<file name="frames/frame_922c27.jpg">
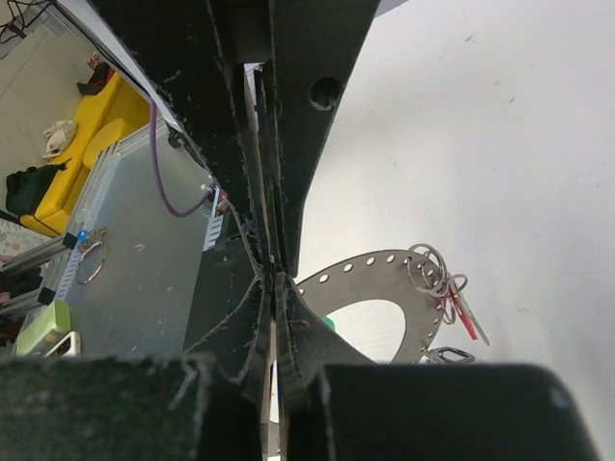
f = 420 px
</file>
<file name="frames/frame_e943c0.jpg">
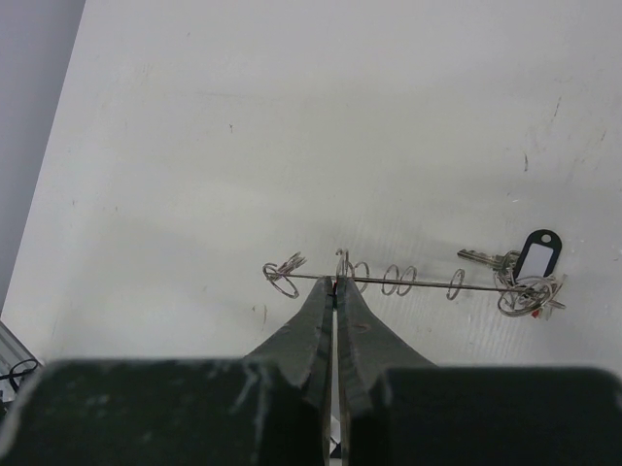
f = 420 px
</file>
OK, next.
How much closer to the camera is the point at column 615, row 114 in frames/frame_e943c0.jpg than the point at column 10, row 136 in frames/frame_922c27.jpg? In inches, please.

84.6 inches

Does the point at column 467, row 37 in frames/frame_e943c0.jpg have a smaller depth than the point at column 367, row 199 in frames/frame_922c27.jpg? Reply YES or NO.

YES

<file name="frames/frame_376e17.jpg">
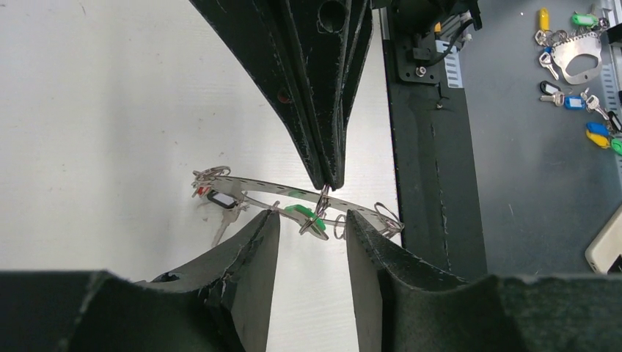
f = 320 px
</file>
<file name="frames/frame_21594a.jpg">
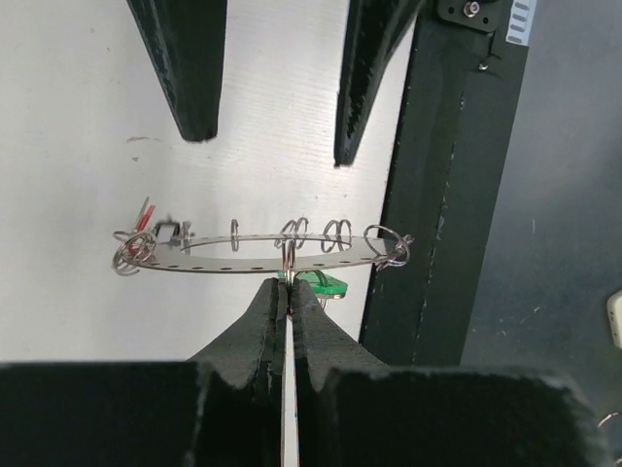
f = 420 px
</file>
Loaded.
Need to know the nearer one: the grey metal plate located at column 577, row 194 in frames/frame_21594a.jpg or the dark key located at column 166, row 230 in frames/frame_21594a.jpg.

the dark key

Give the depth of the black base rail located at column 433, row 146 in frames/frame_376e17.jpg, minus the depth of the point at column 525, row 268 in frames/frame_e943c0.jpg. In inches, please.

6.3 inches

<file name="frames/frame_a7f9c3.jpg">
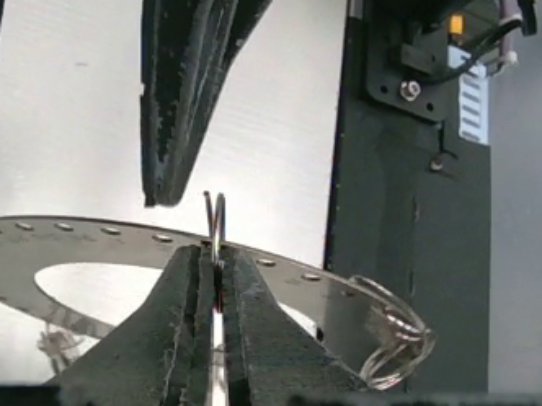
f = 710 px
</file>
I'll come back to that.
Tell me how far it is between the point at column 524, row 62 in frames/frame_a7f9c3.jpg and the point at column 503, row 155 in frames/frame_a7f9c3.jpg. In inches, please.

about 3.6 inches

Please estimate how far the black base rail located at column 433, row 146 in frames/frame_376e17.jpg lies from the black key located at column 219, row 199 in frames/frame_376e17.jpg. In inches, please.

about 11.4 inches

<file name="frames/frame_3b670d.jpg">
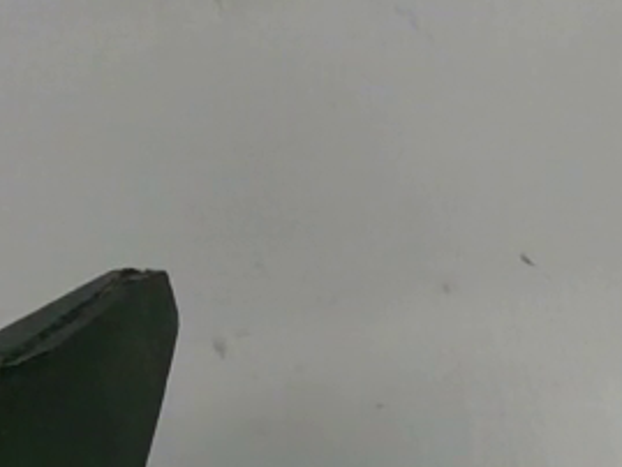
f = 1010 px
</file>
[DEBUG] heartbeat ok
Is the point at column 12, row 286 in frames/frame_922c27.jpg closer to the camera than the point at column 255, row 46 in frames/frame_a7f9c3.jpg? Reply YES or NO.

NO

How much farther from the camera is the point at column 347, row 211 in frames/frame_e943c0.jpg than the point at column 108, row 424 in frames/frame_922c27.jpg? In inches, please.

13.5 inches

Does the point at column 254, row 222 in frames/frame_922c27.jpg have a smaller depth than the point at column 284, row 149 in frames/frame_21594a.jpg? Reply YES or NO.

YES

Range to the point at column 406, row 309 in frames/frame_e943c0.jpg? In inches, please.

about 12.8 inches

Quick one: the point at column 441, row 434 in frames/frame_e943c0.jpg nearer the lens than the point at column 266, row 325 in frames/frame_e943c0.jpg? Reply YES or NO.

YES

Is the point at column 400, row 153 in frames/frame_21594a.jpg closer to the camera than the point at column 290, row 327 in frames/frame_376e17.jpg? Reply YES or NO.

NO

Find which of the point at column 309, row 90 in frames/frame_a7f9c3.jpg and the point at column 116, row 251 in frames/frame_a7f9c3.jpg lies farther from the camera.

the point at column 309, row 90 in frames/frame_a7f9c3.jpg

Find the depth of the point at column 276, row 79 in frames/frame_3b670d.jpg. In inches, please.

about 18.2 inches

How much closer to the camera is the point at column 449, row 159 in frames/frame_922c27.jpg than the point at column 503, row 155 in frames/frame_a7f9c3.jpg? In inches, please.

3.8 inches

